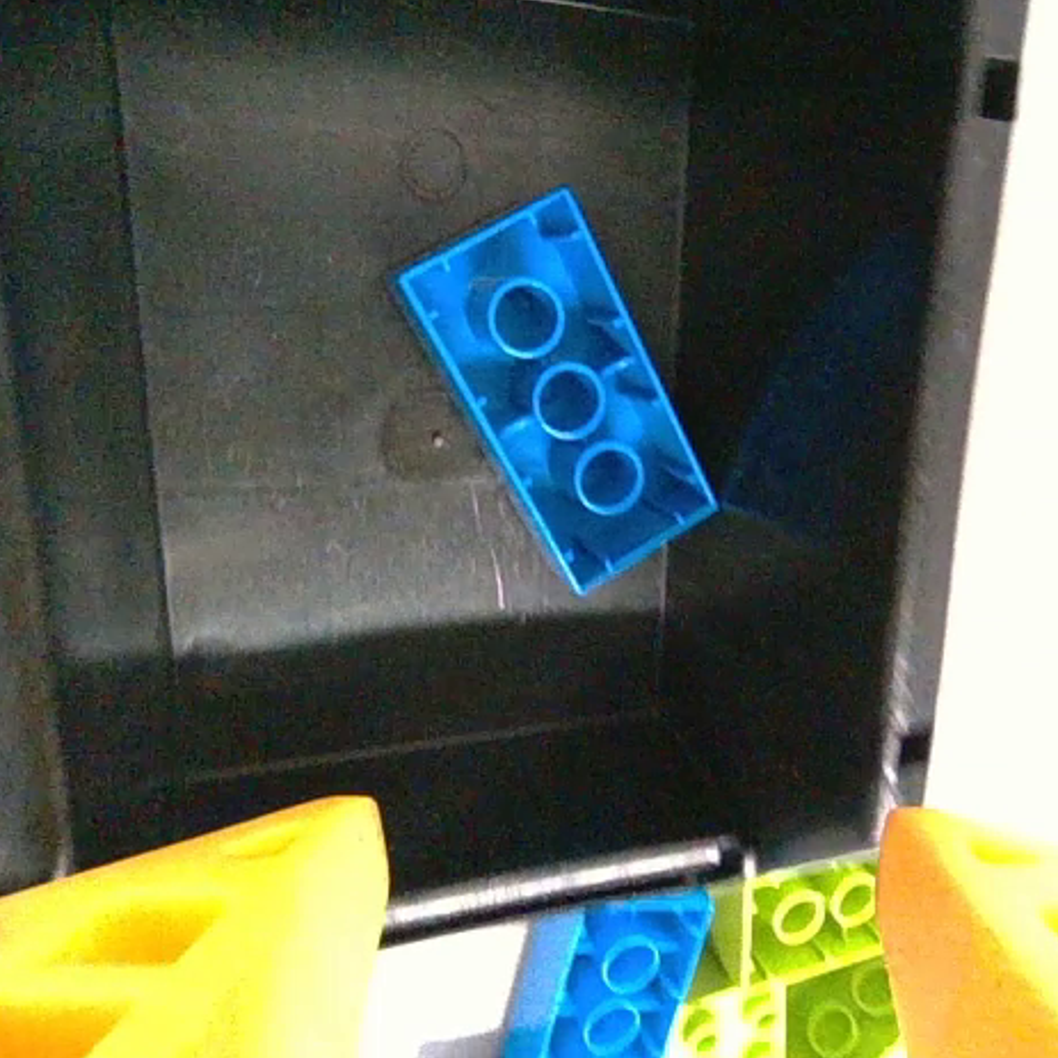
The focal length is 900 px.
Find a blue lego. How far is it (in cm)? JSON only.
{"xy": [517, 307], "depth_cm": 15.5}
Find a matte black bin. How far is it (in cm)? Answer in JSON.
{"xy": [238, 579], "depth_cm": 16.5}
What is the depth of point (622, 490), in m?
0.165
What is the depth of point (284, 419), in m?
0.160
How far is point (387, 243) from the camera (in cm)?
15.9
